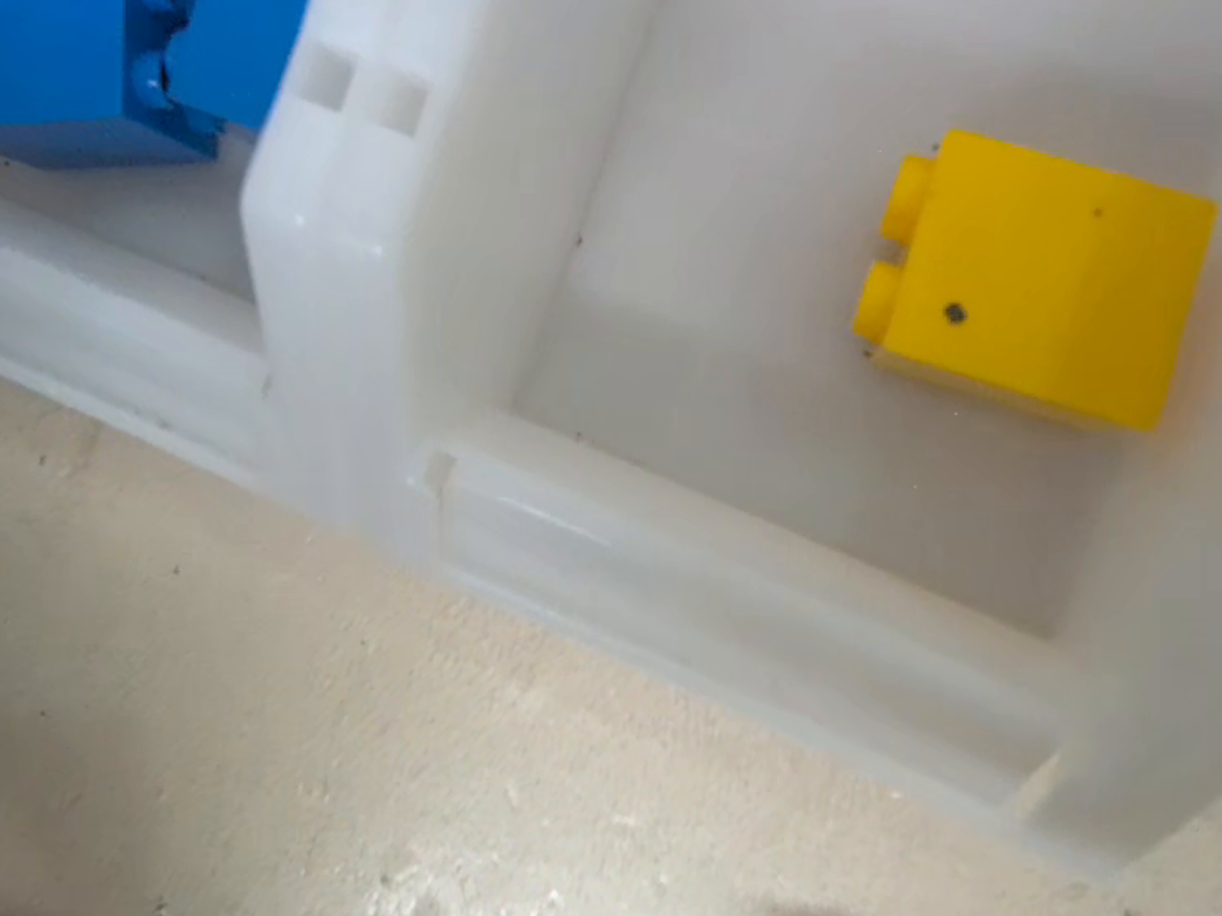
> If the blue brick located at (57, 9) were nudged slightly to the left from the camera's view, would the blue brick located at (57, 9) and the yellow lego located at (1039, 291) end up closer together or further apart?
further apart
> From which side should air be blown at the blue brick located at (57, 9) to move it away from the photo's middle, right or left?
right
> If a hook dragged the yellow lego located at (1039, 291) horizontally until it lined up with the picture's centre, would it move left or right?
left
